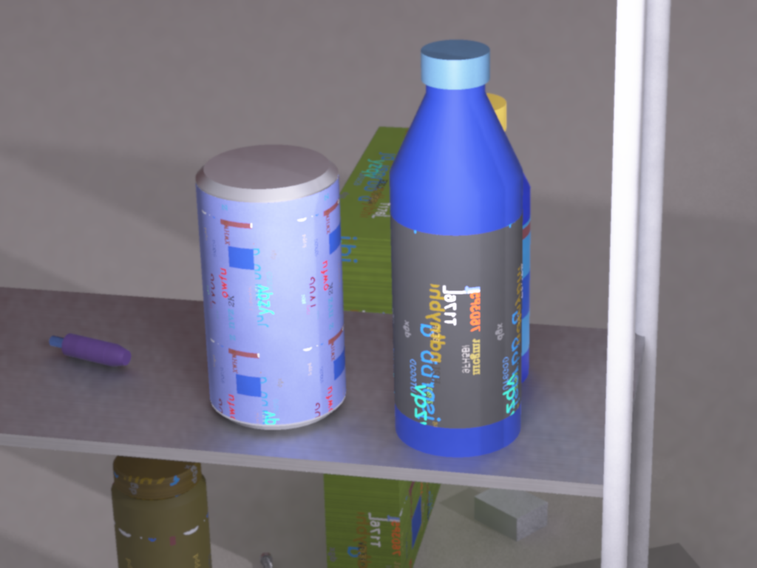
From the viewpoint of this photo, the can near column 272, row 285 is 0.9 meters away.
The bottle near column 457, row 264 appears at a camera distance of 0.8 meters.
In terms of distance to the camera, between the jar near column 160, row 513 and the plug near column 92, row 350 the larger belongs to the jar.
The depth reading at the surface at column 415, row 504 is 1.4 meters.
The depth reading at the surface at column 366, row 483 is 1.3 meters.
